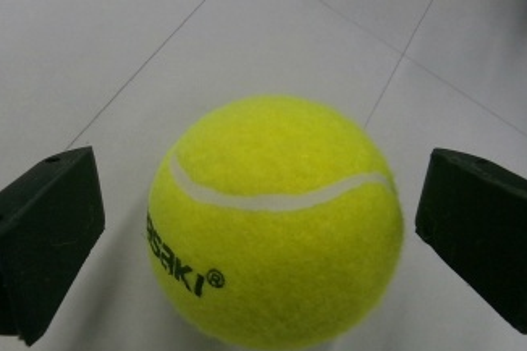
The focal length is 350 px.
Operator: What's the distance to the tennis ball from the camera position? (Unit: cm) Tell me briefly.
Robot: The tennis ball sits 7 cm from the camera.
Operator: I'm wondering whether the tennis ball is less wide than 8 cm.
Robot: Yes
